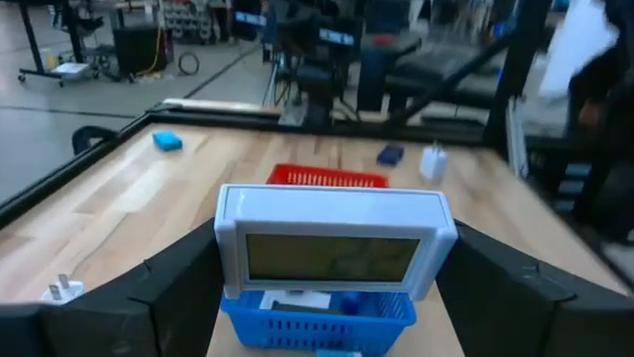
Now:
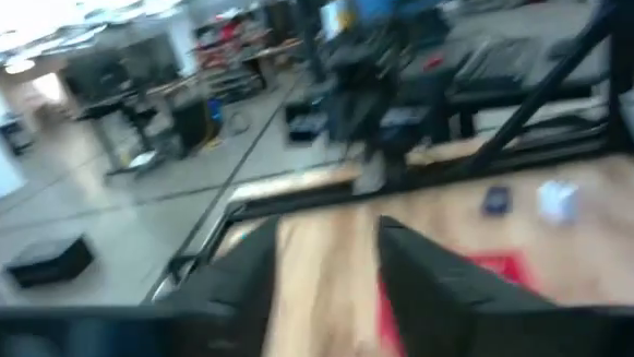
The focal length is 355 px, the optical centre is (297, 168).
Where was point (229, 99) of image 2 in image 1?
[183, 40]
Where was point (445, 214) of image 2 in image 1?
[347, 156]
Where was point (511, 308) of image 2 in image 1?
on the gripper
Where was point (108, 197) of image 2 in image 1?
[18, 95]
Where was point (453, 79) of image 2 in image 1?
[395, 64]
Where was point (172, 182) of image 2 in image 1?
[98, 102]
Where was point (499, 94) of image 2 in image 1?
[426, 86]
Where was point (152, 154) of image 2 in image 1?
[82, 66]
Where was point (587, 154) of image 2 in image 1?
[470, 144]
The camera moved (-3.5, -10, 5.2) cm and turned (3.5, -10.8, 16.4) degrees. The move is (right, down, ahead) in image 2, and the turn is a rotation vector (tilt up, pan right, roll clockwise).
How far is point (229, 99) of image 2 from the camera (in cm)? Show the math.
In image 1: (183, 40)
Lens distortion: small
Corrected for the turn = (183, 40) rotated by (-3.5, 10.8, -16.4) degrees = (228, 95)
Disparity in y = 95 - 99 = -4 px, too small to triangulate
Estimated depth: about 514.2 cm
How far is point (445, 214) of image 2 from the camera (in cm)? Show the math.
In image 1: (347, 156)
Lens distortion: small
Corrected for the turn = (347, 156) rotated by (-3.5, 10.8, -16.4) degrees = (414, 153)
Disparity in y = 153 - 214 = -61 px
Pixels from centre = 153 - 168 = -15 px
Depth = (focal length * move down - pixels from centre * move ahead) / disparity = (355 * (-10) - (-15) * 5.2) / (-61) = (-3550 - (-78)) / (-61) = -3472 / (-61) = 56.9 cm
